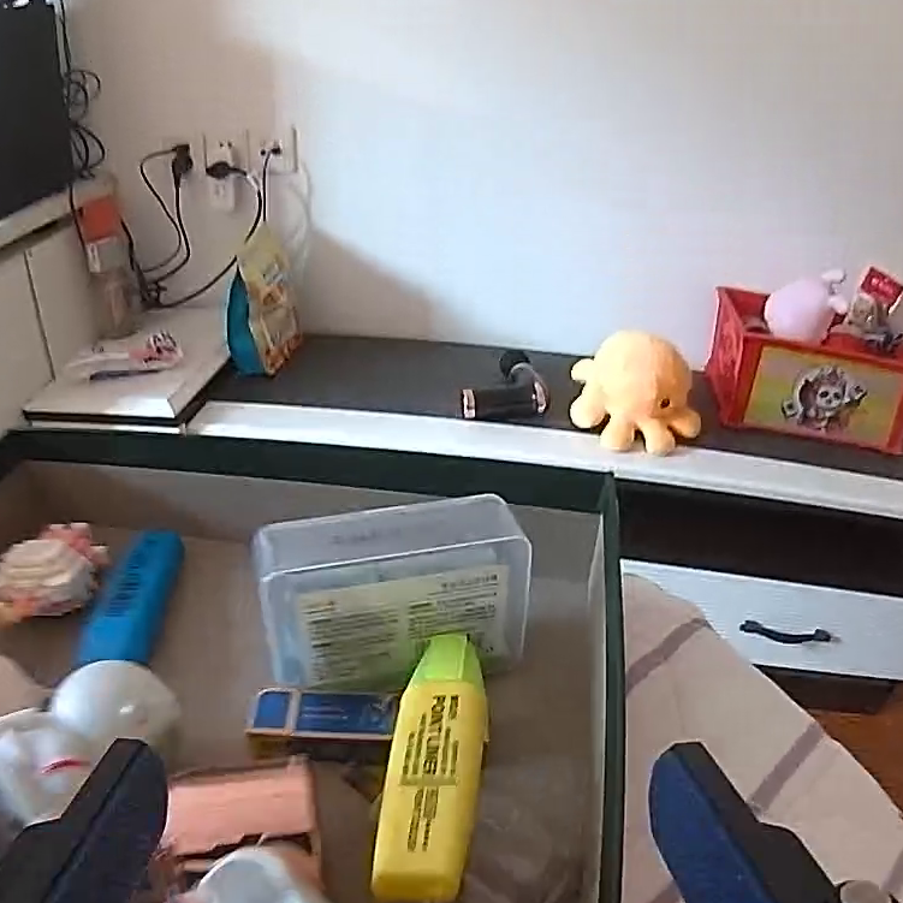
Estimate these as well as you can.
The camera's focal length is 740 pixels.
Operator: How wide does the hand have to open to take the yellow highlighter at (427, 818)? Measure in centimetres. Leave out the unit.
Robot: 2.5
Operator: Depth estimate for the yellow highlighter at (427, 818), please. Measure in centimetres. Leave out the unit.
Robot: 18.5
